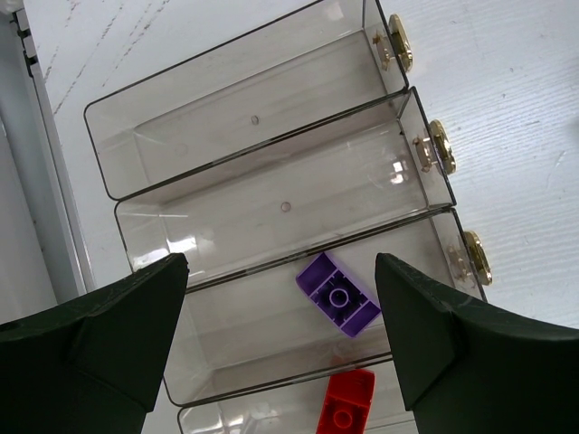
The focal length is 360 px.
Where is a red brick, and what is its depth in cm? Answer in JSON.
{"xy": [346, 411], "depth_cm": 24.8}
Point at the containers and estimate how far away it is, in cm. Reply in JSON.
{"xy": [227, 108], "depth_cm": 30.7}
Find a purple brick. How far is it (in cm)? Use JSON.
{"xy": [336, 295], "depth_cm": 25.6}
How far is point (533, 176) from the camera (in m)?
0.265
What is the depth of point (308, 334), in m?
0.296
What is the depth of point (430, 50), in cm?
27.7
